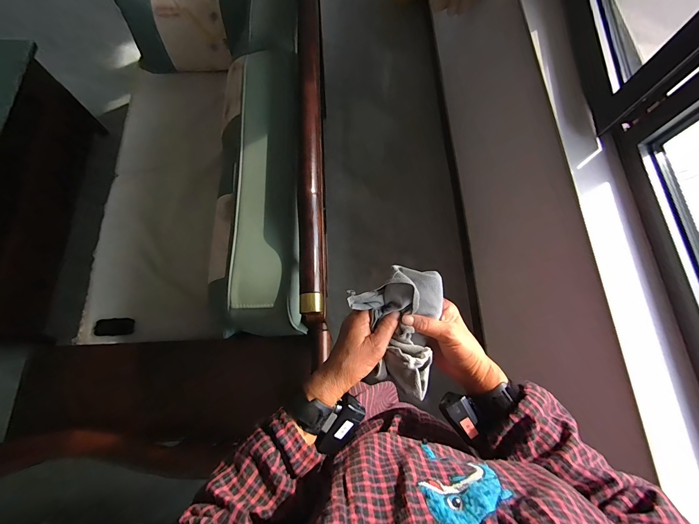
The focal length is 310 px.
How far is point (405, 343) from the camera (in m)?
0.345
